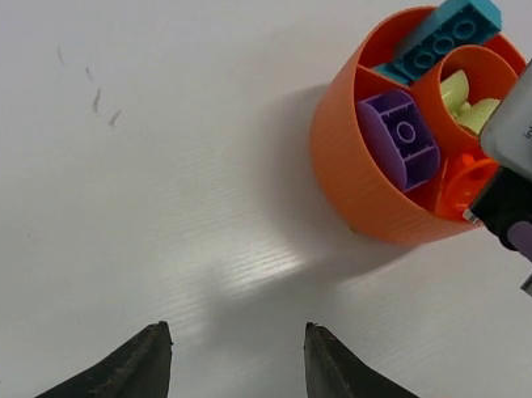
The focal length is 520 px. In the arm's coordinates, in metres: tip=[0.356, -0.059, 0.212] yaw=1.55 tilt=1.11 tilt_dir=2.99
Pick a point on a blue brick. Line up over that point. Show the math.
Blue brick: pixel (467, 20)
Where the gripper would land: (171, 367)
Gap right in the picture ≈ 0.158 m
Gap up in the picture ≈ 0.197 m
Picture right, in the arm's axes = (cos(yaw), sin(yaw)) = (cos(1.55), sin(1.55)) = (0.021, 1.000)
Picture up, in the arm's axes = (-sin(yaw), cos(yaw)) = (-1.000, 0.021)
Move = gap right × picture right + gap up × picture up = 0.158 × (0.021, 1.000) + 0.197 × (-1.000, 0.021) = (-0.194, 0.162) m
Target = tip + move = (0.356, -0.059) + (-0.194, 0.162) = (0.162, 0.103) m
Distance to move = √((-0.194)² + 0.162²) = 0.253 m
Lined up before the move (within 0.02 m)? 0.253 ≥ 0.02, so no
